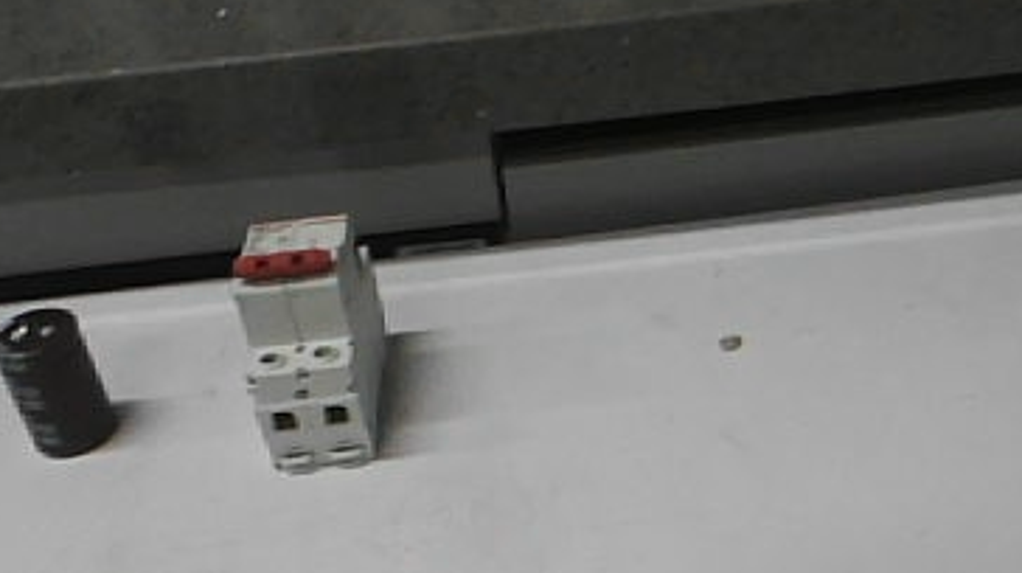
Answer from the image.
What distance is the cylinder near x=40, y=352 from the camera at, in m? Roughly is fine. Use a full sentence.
The z-distance from the camera to the cylinder near x=40, y=352 is 0.48 m.
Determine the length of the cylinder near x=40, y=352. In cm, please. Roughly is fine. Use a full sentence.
Along its longest axis, the cylinder near x=40, y=352 measures 5 cm.
